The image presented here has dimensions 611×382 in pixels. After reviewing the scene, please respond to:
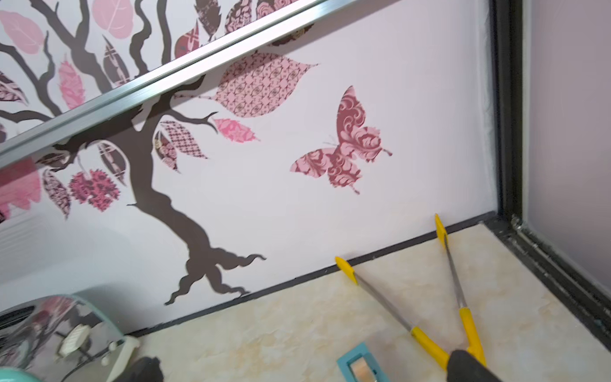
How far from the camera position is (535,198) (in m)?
0.523

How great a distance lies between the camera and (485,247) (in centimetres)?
51.4

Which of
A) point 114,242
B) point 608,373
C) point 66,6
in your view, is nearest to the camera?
point 608,373

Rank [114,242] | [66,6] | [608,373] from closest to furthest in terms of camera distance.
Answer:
[608,373] < [66,6] < [114,242]

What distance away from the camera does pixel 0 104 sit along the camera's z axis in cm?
47.0

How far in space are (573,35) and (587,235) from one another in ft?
0.856

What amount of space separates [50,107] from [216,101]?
0.261 metres

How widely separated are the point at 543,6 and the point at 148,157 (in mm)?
628

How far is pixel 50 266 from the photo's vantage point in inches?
24.08

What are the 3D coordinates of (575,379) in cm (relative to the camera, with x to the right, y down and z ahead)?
(30.1, 19.7, 32.3)

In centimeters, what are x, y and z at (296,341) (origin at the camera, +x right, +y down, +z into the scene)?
(-1.5, 24.0, 49.6)

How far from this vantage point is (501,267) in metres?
0.471

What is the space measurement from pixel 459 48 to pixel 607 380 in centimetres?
44.9

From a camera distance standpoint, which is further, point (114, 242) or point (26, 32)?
point (114, 242)

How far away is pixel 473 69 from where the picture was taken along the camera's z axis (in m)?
0.507

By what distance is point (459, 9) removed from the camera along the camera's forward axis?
470 mm

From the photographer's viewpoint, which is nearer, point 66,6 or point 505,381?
point 505,381

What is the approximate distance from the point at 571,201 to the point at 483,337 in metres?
0.237

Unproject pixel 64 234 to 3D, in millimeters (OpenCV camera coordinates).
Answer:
(-480, 82, 586)

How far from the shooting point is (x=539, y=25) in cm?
41.0

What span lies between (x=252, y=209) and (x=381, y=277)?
274 millimetres

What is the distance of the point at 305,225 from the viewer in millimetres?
606
